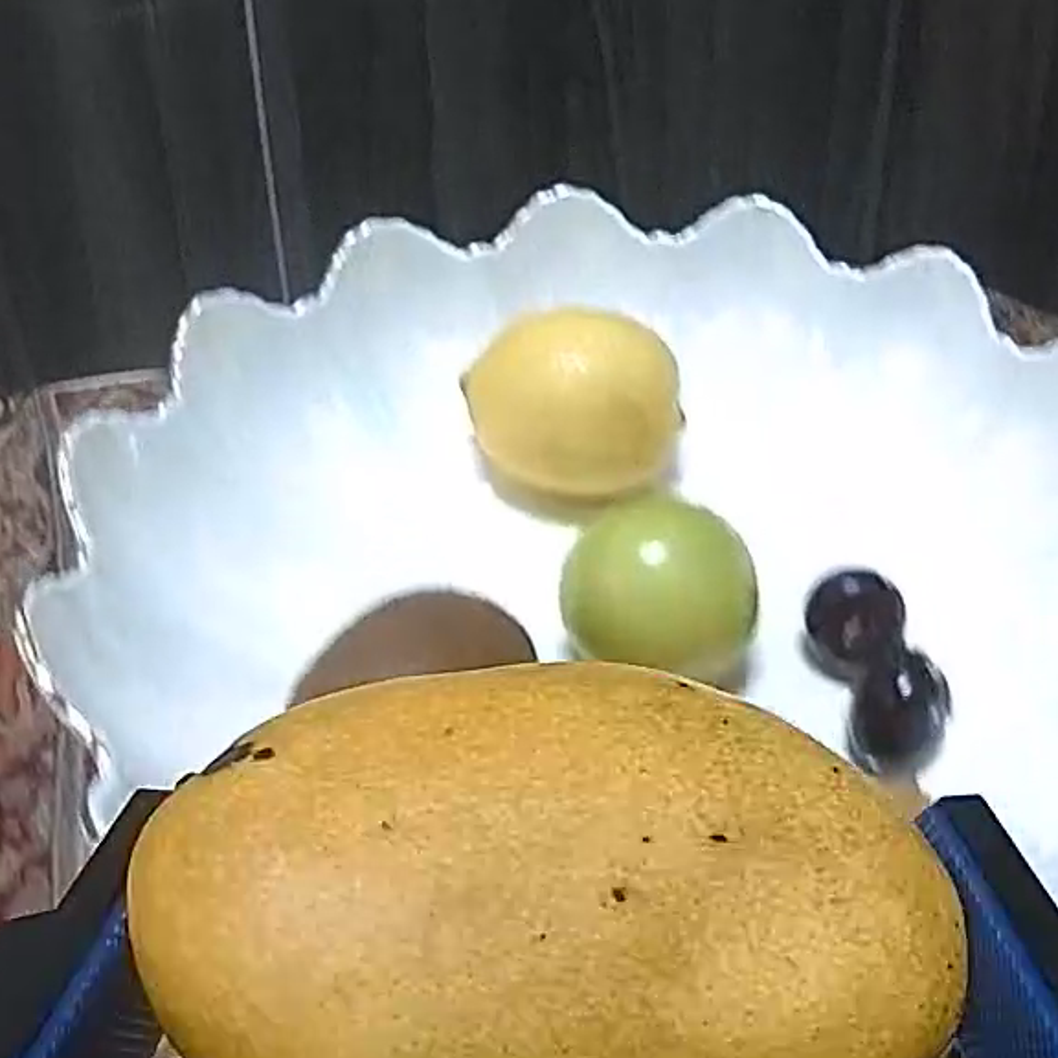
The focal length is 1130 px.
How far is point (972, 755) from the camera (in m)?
0.261
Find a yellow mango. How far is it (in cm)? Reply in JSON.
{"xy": [524, 917], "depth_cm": 8.3}
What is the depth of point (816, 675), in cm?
28.4
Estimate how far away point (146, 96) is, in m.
0.627
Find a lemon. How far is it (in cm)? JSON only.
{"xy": [574, 395], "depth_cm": 30.3}
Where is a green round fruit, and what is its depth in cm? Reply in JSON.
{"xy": [656, 585], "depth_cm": 25.5}
